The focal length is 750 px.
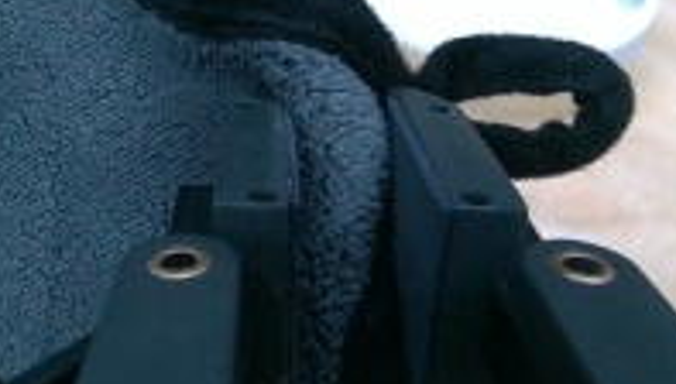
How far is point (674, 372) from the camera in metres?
0.059

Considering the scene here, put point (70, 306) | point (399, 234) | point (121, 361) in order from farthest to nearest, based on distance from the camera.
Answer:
point (70, 306)
point (399, 234)
point (121, 361)

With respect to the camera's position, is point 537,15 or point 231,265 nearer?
point 231,265

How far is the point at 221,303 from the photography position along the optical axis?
6.5cm

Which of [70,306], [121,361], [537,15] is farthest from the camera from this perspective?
[537,15]

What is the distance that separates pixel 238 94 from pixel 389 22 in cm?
11.1

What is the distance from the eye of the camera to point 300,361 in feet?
0.288

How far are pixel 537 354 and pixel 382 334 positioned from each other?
0.027m

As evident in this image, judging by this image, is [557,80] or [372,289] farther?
[557,80]

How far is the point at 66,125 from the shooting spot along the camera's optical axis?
4.90 inches

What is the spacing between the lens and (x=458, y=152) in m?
0.087

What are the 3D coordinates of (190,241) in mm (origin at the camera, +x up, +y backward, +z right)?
(-5, -73, -15)

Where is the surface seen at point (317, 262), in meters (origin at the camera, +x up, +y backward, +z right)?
(-0.008, -0.091, -0.003)

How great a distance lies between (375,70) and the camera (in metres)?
0.112

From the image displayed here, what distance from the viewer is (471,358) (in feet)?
0.262

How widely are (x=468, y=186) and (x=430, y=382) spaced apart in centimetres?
2.1

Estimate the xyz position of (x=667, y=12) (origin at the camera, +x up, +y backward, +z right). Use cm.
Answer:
(5.7, -23.8, 10.3)

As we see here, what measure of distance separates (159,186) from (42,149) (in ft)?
0.090

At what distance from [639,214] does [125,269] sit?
15.4 centimetres

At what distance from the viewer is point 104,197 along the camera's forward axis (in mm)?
118

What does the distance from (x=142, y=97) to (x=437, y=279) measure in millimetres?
64

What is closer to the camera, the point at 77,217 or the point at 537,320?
the point at 537,320

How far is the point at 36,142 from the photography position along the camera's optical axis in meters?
0.126
